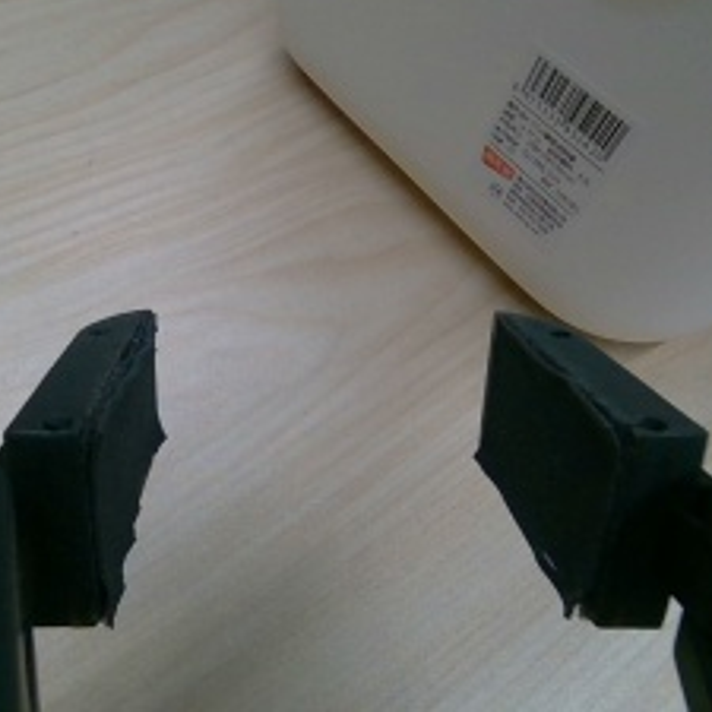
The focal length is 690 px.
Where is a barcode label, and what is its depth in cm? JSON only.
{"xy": [580, 112], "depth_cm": 13.6}
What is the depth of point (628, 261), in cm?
14.9
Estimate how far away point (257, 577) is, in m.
0.140
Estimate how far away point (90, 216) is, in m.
0.188
